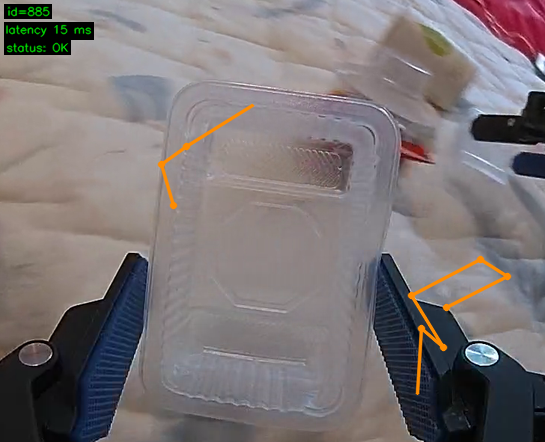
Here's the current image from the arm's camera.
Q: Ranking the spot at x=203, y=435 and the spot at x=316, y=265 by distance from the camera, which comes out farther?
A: the spot at x=203, y=435
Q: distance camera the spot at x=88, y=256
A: approx. 19.4 cm
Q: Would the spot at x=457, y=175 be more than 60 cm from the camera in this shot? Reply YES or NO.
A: NO
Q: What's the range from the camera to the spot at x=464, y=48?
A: approx. 52.9 cm
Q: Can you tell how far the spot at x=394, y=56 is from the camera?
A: approx. 32.4 cm
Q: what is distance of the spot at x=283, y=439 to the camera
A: approx. 18.9 cm
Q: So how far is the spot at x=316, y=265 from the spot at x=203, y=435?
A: approx. 10.8 cm
